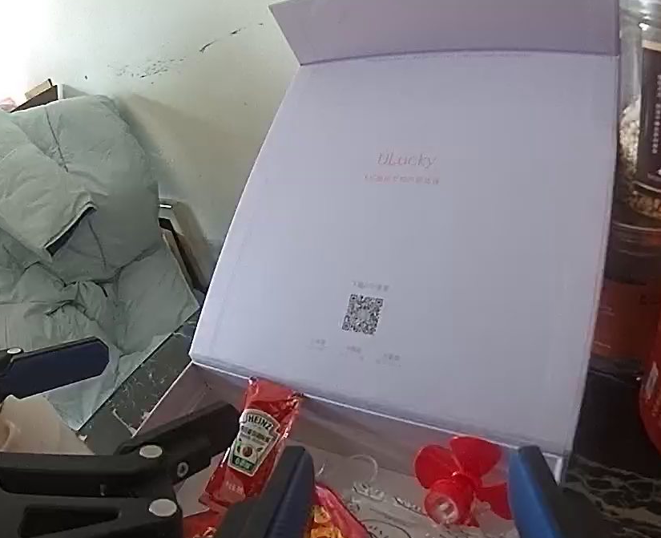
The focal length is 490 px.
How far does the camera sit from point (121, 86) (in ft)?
2.631

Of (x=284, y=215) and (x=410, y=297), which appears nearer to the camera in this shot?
(x=410, y=297)

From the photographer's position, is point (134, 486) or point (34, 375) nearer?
point (134, 486)

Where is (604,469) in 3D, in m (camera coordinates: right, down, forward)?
(0.147, 0.108, 0.222)

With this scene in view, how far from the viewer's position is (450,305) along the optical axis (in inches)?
8.90

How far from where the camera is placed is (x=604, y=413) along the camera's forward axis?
0.818ft

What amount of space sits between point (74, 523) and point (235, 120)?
24.60 inches

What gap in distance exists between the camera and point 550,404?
189mm

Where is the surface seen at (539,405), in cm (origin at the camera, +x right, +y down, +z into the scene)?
(8.9, 5.8, 19.1)

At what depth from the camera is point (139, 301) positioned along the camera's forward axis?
84.6 cm

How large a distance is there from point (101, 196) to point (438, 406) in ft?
2.379

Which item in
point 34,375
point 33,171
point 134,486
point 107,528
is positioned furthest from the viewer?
point 33,171

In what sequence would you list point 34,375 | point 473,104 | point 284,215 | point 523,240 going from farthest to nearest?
point 284,215 > point 473,104 > point 523,240 > point 34,375

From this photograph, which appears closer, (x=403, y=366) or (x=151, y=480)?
(x=151, y=480)

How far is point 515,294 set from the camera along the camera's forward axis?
0.213 meters

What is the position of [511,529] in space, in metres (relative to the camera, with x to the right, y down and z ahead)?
(0.078, 0.115, 0.186)

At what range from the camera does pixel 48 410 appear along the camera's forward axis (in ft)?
0.820

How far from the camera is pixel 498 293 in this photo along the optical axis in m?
0.217

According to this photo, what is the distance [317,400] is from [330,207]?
108mm

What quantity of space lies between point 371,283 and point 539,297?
0.278 ft

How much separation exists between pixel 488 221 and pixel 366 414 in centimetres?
11.2

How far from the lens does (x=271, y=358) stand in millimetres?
265

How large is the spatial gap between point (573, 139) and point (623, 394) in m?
0.157
